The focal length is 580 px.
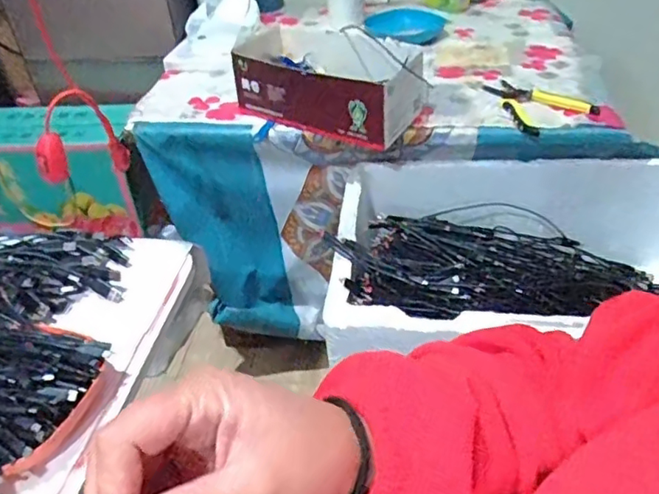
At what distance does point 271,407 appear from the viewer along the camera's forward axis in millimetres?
254

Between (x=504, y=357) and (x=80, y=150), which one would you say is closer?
(x=504, y=357)

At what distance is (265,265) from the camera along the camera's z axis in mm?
1006

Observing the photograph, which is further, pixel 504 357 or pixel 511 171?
pixel 511 171

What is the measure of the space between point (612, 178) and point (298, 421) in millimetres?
736

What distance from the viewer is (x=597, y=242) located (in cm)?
87.7

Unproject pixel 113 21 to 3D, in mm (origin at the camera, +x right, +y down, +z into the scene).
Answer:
(-398, -414, 1072)

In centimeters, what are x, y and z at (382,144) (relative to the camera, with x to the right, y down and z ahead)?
(7.0, -13.6, 77.6)

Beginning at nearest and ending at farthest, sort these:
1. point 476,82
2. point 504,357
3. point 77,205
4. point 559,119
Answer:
1. point 504,357
2. point 559,119
3. point 476,82
4. point 77,205

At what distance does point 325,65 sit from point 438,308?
15.91 inches

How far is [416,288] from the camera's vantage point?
69.9 centimetres

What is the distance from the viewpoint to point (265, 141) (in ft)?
2.753

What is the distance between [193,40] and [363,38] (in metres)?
0.335

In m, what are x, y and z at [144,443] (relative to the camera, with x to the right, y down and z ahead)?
(-0.072, 0.077, 0.227)

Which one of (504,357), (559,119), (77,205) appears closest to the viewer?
(504,357)

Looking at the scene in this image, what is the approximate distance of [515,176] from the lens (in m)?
0.857

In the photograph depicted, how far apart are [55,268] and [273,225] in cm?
41.2

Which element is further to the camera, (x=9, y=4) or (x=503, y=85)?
(x=9, y=4)

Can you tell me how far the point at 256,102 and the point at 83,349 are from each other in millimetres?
462

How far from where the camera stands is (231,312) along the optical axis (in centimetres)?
102.5

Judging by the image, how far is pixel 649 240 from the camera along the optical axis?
85.2 cm

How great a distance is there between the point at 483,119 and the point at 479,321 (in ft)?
1.027

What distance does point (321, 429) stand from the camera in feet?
0.843
